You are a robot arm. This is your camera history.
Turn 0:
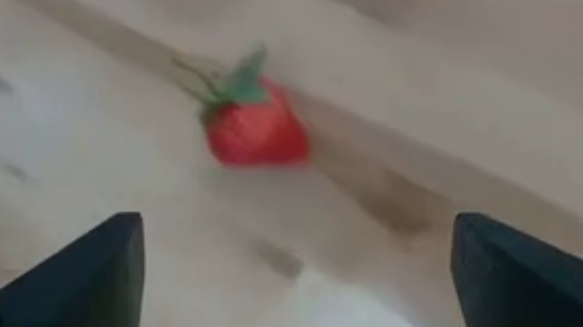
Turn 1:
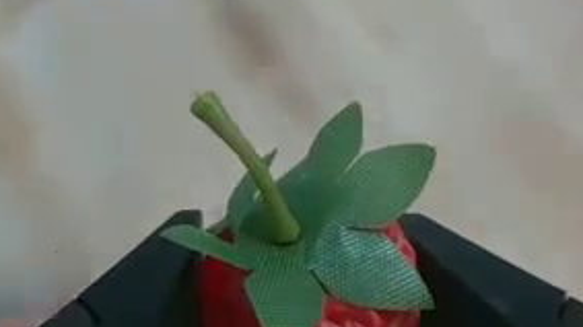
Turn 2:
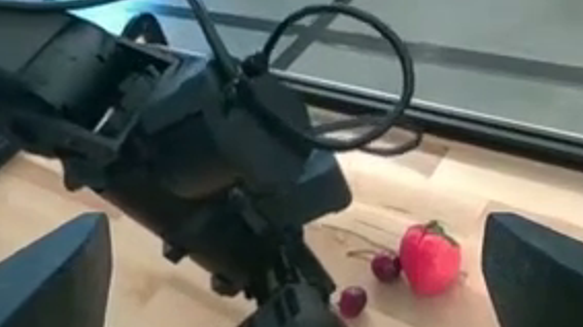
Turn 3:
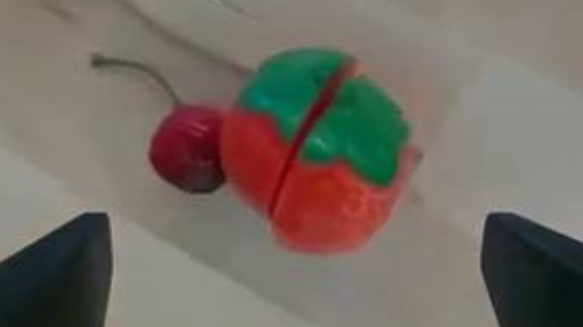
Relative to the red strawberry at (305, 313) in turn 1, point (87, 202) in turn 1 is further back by 0.208 m.
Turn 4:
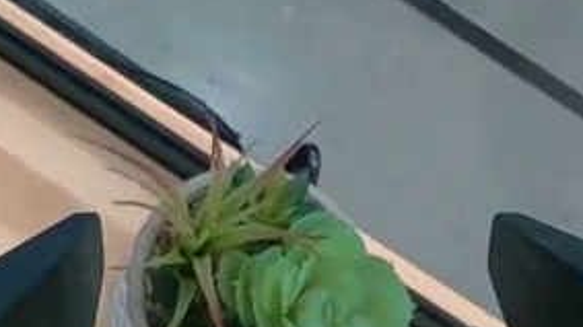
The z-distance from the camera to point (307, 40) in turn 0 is 0.247 m.
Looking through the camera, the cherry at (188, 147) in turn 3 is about 0.171 m away.
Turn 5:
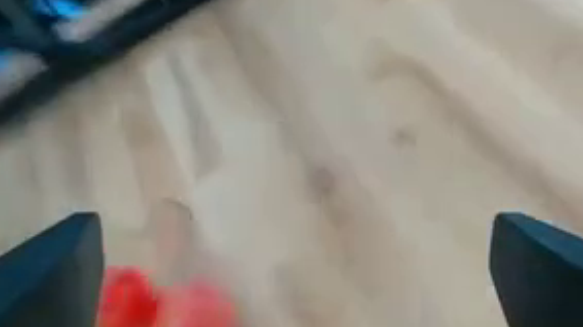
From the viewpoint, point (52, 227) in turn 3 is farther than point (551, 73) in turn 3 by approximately 0.032 m.
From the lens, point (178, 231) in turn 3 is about 0.194 m away.
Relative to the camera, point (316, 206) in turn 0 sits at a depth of 0.244 m.
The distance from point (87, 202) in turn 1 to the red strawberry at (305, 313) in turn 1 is 0.227 m.
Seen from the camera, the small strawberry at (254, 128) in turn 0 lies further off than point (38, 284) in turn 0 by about 0.145 m.
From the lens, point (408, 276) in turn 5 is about 0.415 m away.
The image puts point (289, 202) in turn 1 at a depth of 0.096 m.
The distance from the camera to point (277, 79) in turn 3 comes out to 0.149 m.
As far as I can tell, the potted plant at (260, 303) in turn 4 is 0.301 m from the camera.
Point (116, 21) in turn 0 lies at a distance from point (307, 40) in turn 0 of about 0.080 m.
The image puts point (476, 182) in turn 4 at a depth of 1.760 m.
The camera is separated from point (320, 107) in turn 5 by 0.555 m.
